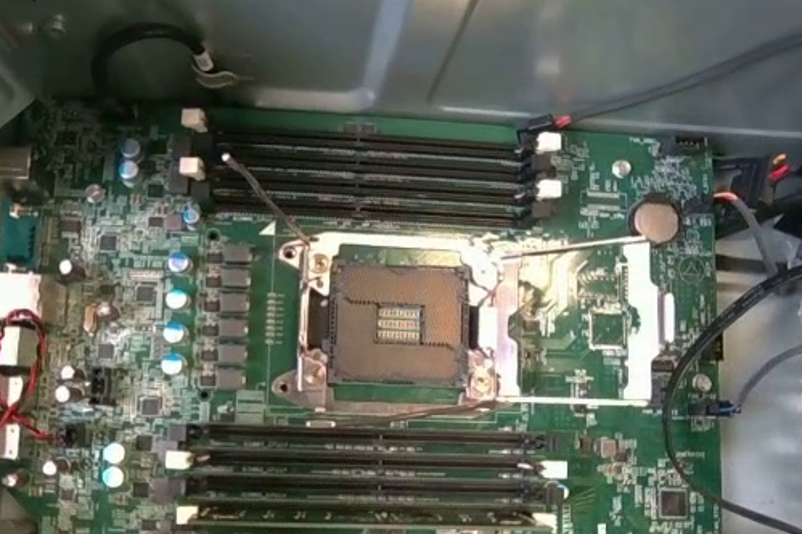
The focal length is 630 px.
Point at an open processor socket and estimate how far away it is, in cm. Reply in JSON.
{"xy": [392, 322], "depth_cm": 26.6}
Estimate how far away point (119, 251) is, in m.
0.262
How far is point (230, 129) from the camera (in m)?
0.266
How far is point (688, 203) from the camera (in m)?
0.280
